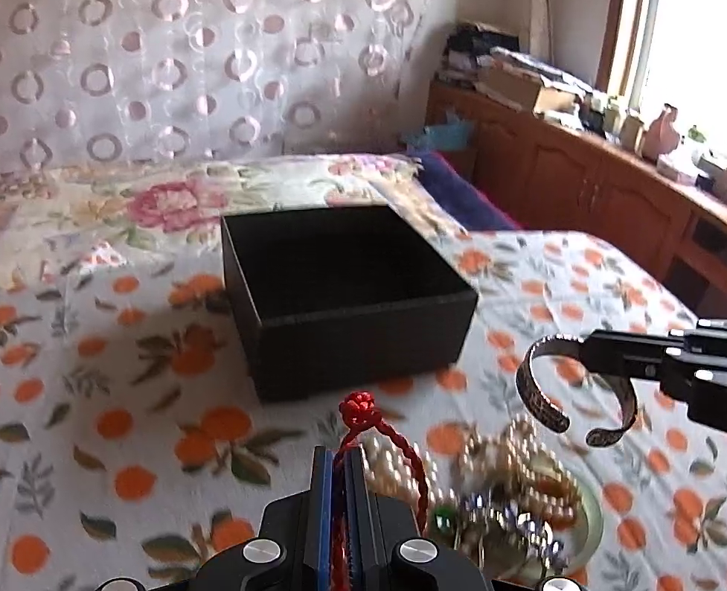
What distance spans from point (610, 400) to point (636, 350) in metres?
0.120

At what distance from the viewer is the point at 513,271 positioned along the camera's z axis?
0.410 meters

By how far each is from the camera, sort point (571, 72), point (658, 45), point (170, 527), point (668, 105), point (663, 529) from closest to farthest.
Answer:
point (170, 527) → point (663, 529) → point (668, 105) → point (658, 45) → point (571, 72)

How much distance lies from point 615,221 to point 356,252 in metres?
1.372

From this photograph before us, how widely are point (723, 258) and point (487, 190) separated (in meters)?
1.124

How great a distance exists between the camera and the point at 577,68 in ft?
5.981

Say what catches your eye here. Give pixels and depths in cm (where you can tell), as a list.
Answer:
- engraved open silver metal cuff [545, 399]
- square black cardboard box [361, 324]: 23.3 cm
- braided red cord bracelet [382, 437]

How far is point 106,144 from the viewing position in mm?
1752

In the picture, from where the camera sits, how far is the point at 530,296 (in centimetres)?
37.6

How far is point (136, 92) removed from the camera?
66.63 inches

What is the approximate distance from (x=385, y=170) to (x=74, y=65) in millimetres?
1422

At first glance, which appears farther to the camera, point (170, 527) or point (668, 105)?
point (668, 105)

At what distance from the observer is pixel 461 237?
1.466 feet

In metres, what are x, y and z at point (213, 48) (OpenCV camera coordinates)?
(-0.636, -1.112, 1.734)

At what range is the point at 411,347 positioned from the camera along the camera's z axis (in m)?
0.260

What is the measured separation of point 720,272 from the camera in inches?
40.60

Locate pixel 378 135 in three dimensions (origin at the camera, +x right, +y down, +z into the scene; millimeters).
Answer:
(82, -824, 2250)

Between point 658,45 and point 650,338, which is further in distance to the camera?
point 658,45
